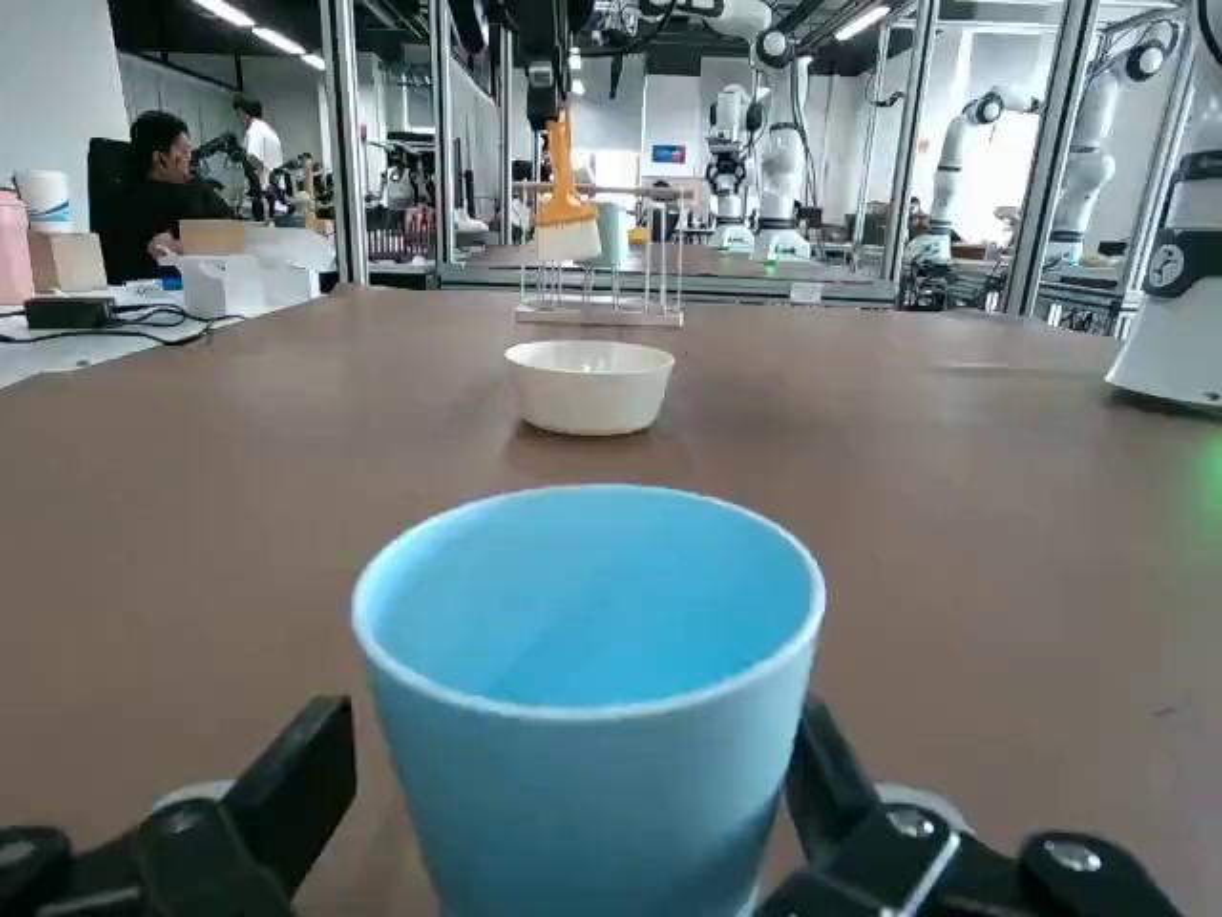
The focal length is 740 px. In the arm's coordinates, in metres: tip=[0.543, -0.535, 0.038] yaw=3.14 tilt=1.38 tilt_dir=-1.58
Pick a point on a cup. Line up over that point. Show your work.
Cup: pixel (589, 669)
Where the gripper would land: (575, 717)
Gap right in the picture ≈ 0.003 m
Gap up in the picture ≈ 0.007 m
Picture right, in the arm's axes = (cos(yaw), sin(yaw)) = (cos(3.14), sin(3.14)) = (-1.000, 0.002)
Picture up, in the arm's axes = (-sin(yaw), cos(yaw)) = (-0.002, -1.000)
Move = gap right × picture right + gap up × picture up = 0.003 × (-1.000, 0.002) + 0.007 × (-0.002, -1.000) = (-0.003, -0.007) m
Target = tip + move = (0.543, -0.535) + (-0.003, -0.007) = (0.540, -0.542) m
Distance to move = √((-0.003)² + (-0.007)²) = 0.008 m
Already lined up (within 0.02 m)? 0.008 < 0.02, so yes
